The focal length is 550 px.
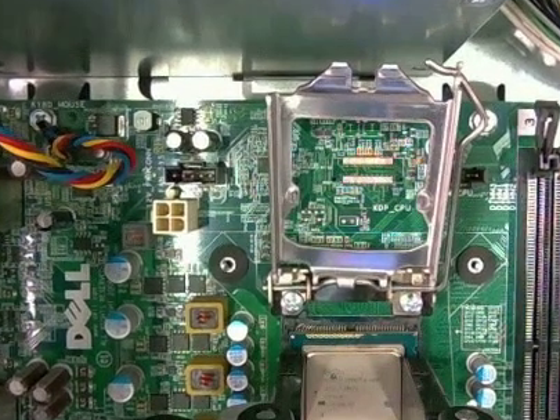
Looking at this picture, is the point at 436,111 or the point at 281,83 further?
the point at 281,83

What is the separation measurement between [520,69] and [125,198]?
0.427 feet

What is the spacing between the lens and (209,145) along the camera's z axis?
0.521ft

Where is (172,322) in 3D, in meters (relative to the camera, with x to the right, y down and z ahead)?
(-0.033, 0.035, 0.173)

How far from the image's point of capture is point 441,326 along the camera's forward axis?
0.165 metres

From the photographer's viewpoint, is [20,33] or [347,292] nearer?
[20,33]

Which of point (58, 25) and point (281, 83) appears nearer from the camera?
point (58, 25)

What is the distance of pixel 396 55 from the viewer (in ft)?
0.456

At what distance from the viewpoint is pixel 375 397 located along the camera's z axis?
15.7 cm

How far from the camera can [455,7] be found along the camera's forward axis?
98mm

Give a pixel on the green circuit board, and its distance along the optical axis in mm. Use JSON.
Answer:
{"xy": [73, 277], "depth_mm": 175}

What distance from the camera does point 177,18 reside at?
11.0 centimetres

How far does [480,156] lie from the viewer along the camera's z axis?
0.528 ft

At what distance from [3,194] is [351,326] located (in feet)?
0.359

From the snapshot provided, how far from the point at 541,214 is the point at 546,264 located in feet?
0.050

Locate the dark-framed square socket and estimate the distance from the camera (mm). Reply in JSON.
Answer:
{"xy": [357, 242], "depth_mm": 166}

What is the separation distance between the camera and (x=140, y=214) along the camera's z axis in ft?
0.564

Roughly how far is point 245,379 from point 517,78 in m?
0.126

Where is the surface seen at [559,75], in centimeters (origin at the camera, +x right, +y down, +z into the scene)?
(8.9, -4.3, 16.5)
